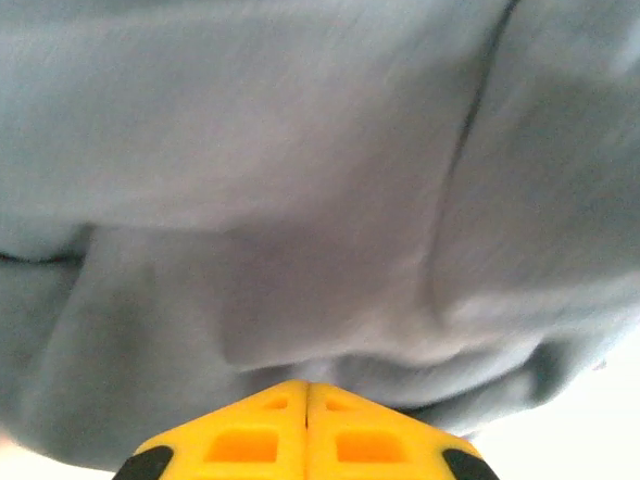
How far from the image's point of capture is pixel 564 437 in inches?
8.59

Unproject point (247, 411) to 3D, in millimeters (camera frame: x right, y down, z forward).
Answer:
(-13, 31, 76)

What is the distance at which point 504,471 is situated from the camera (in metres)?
0.205

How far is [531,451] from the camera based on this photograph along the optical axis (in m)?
0.211

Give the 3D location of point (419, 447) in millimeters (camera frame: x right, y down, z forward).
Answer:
(15, 32, 65)

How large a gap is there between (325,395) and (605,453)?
218mm

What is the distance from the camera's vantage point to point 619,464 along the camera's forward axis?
223mm

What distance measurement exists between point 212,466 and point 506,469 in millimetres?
197

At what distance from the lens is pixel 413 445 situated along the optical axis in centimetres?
6.6

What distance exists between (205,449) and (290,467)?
0.014 meters

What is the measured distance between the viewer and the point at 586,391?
227mm

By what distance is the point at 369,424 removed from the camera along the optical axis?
0.236 ft

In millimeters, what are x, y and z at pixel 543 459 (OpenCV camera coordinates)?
(111, 109, 212)

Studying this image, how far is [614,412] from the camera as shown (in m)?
0.229

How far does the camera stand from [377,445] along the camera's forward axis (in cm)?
7.3

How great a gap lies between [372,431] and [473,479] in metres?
0.019
